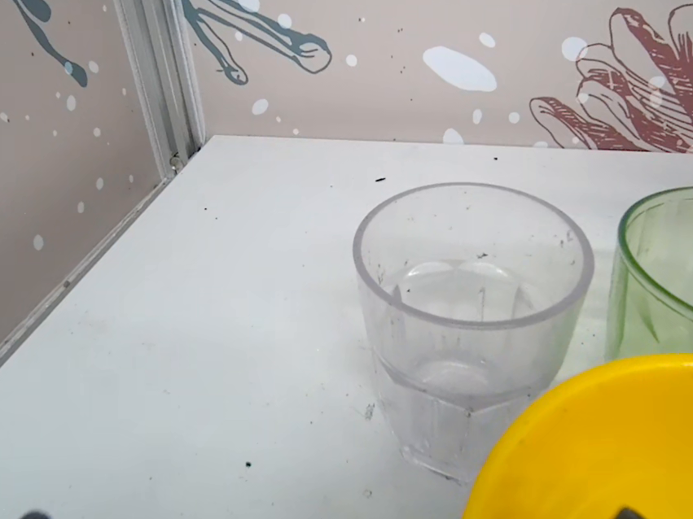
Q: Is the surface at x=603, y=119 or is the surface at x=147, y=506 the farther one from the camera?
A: The surface at x=603, y=119.
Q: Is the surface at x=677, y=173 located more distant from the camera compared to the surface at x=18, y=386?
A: Yes.
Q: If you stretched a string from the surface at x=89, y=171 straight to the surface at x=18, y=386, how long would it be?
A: 21.2 centimetres.
